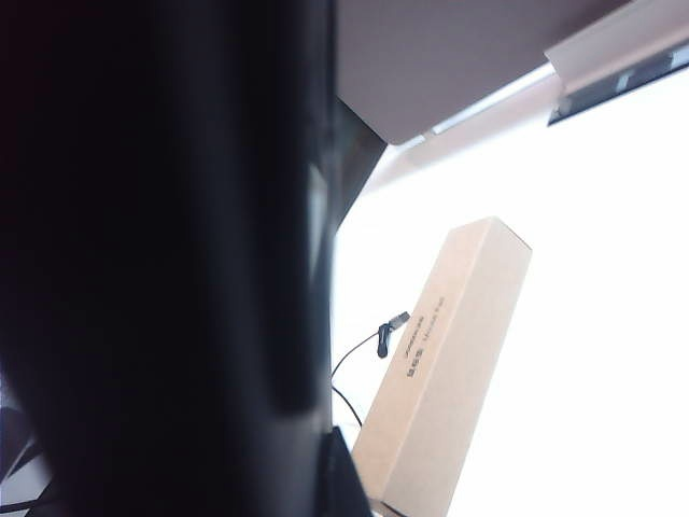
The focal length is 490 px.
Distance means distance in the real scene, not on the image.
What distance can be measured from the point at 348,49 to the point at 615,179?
1.752 feet

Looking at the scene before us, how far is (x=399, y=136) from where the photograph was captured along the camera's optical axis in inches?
39.93

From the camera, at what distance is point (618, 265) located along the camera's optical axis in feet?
1.40

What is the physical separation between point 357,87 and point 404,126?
0.395 feet

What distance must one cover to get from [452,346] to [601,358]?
0.12 meters

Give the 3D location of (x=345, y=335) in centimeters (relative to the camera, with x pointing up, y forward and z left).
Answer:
(-12.0, 74.3, 0.8)

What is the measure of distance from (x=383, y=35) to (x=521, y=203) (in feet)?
1.28

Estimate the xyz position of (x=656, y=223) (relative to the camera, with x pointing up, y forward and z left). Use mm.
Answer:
(29, 424, -264)

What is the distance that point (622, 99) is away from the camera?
22.53 inches

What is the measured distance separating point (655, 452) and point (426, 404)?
16.5cm

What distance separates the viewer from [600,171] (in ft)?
1.72

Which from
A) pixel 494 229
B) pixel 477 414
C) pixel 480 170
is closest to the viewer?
pixel 477 414

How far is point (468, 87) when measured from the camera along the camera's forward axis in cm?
82.6

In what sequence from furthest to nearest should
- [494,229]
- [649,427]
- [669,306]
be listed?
[494,229], [669,306], [649,427]

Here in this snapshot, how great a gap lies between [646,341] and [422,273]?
0.34 meters

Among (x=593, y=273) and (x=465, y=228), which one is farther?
(x=465, y=228)

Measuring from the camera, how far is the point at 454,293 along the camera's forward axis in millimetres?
467

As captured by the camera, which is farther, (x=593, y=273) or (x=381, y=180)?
(x=381, y=180)

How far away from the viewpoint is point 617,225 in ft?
1.50

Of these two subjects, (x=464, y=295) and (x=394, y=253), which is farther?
(x=394, y=253)

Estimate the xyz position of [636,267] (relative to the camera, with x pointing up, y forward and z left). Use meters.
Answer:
(-0.009, 0.411, -0.239)

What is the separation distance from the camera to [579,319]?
0.42m

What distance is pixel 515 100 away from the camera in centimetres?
79.6
